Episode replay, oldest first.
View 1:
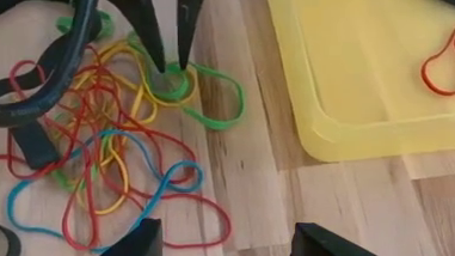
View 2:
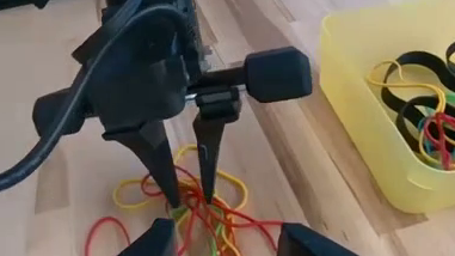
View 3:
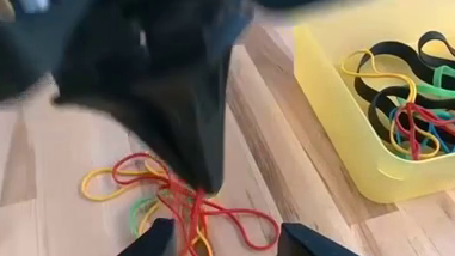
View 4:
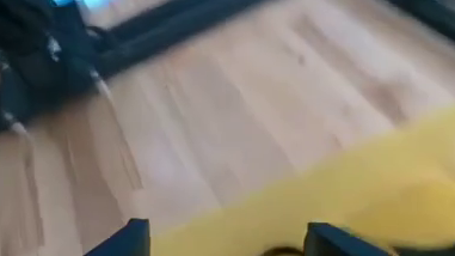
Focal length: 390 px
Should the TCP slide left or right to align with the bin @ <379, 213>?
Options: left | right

right

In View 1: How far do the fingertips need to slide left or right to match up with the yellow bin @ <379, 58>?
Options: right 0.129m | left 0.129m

right 0.129m

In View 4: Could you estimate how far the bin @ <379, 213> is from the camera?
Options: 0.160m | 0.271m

0.271m

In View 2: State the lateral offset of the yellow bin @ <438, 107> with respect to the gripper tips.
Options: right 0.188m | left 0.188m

right 0.188m

